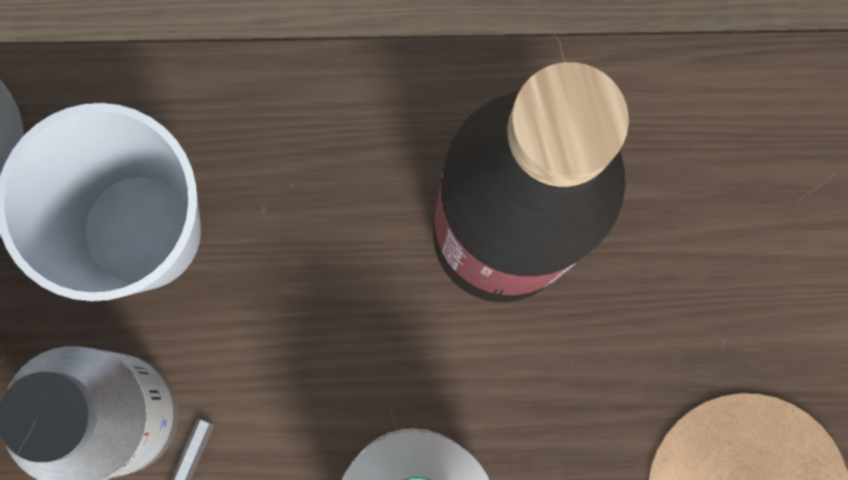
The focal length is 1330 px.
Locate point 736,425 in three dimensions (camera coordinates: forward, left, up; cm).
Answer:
(56.1, -13.2, -7.8)

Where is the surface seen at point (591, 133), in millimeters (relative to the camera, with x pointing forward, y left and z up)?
(344, -43, 28)

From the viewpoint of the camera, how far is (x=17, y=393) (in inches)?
17.37

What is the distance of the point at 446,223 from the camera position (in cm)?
46.2

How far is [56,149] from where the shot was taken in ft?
1.670

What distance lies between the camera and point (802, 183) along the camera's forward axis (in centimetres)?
57.8

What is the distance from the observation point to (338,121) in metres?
0.578

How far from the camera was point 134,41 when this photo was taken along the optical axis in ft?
1.909

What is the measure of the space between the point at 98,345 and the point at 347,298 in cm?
10.7

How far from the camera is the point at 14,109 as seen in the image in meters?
0.568

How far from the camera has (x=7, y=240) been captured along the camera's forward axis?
0.484 m

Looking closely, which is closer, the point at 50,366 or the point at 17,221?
the point at 50,366

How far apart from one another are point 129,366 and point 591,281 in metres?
0.199

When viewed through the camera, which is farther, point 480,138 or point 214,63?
point 214,63

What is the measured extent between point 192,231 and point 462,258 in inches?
4.00

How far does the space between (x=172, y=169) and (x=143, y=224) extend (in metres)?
0.047

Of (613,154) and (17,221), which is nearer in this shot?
(613,154)

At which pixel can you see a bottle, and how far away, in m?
[532,183], 0.368 m
